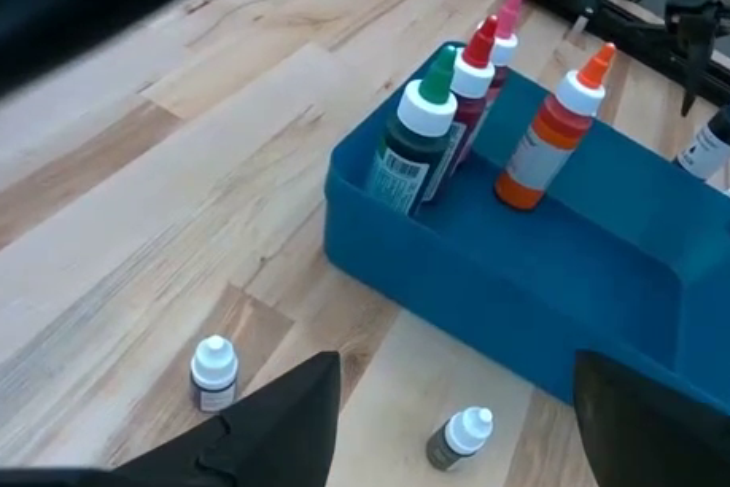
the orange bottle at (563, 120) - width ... 3 centimetres
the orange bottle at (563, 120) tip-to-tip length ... 12 centimetres
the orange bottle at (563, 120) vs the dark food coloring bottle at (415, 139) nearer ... the dark food coloring bottle
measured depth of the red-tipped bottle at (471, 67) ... 28 centimetres
